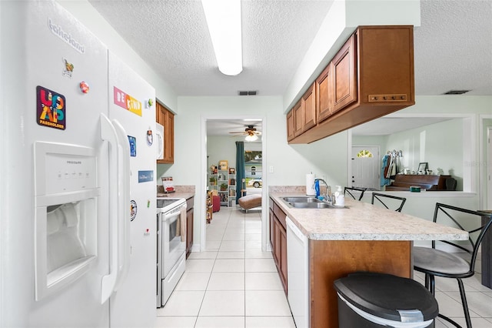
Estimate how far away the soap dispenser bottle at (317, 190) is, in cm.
296.7
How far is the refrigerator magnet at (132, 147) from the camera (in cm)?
123.5
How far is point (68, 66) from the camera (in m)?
0.755
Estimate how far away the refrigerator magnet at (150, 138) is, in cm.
144.1
